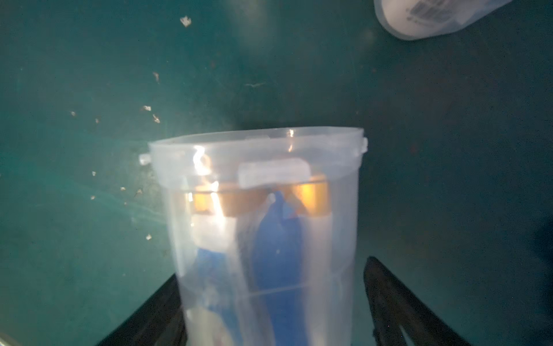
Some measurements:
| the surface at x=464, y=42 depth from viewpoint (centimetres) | 12.4 |
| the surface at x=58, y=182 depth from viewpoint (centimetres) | 13.9 |
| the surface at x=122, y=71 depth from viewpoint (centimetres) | 13.2 |
